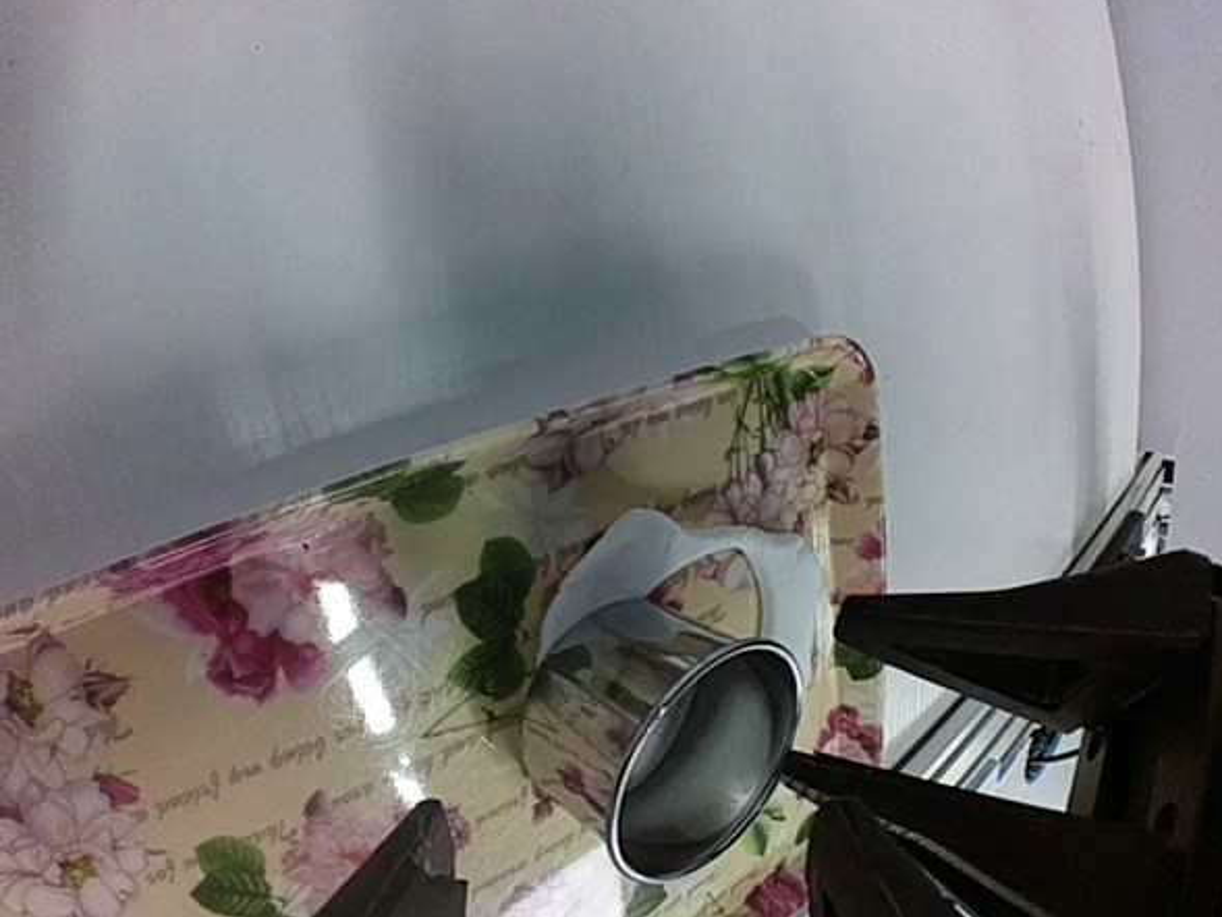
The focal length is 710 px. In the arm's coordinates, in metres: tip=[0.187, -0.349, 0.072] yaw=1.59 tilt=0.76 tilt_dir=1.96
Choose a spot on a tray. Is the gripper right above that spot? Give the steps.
Tray: at (233, 704)
Going straight down, the gripper lands at: (444, 676)
Offset right in the picture ≈ -0.045 m
Offset up in the picture ≈ 0.005 m, after correcting for the viewing angle (in raw pixels, the point is below the landing spot)
Picture right, in the arm's axes = (cos(yaw), sin(yaw)) = (cos(1.59), sin(1.59)) = (-0.019, 1.000)
Picture up, in the arm's axes = (-sin(yaw), cos(yaw)) = (-1.000, -0.019)
Move = offset right × picture right + offset up × picture up = -0.045 × (-0.019, 1.000) + 0.005 × (-1.000, -0.019) = (-0.004, -0.045) m
New position = tip + move = (0.187, -0.349) + (-0.004, -0.045) = (0.183, -0.394) m
Length of the move = √((-0.004)² + (-0.045)²) = 0.045 m
Lined up (within 0.02 m)? 0.045 ≥ 0.02, so no
